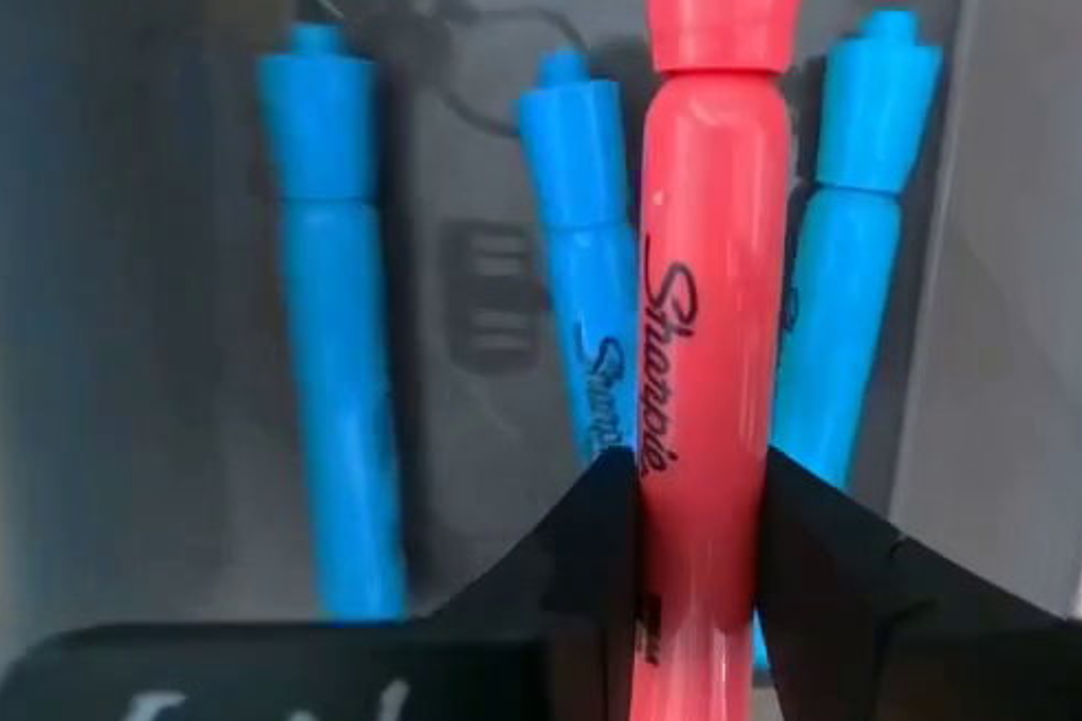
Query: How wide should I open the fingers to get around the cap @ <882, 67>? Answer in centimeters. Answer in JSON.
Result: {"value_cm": 1.8}
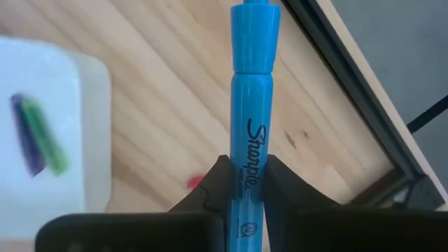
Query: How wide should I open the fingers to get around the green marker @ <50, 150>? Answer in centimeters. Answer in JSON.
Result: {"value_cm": 1.9}
